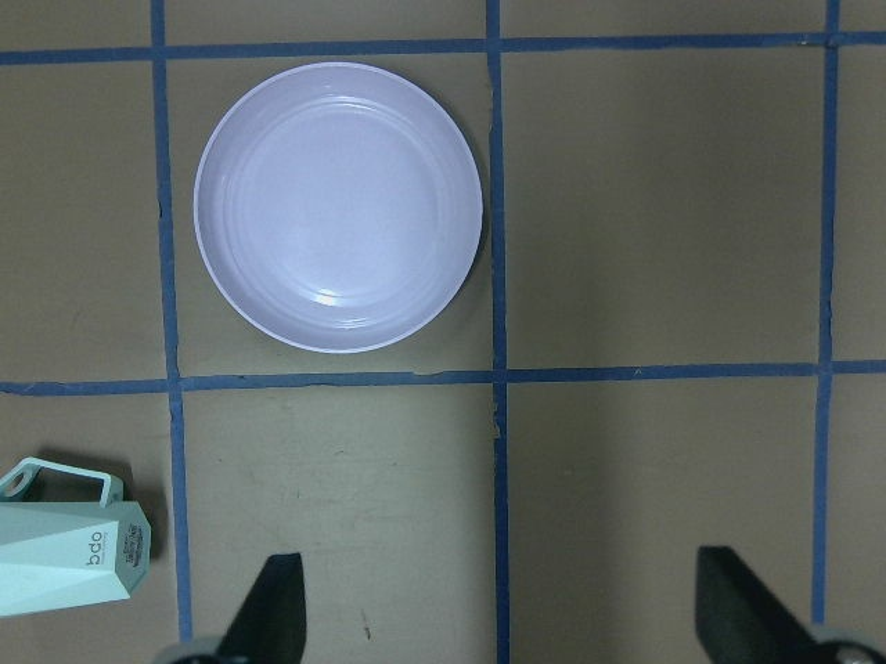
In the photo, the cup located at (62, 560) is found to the left of the gripper.
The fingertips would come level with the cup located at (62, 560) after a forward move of 9.6 in.
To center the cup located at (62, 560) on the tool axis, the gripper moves 10.5 in to the left and 4.7 in down.
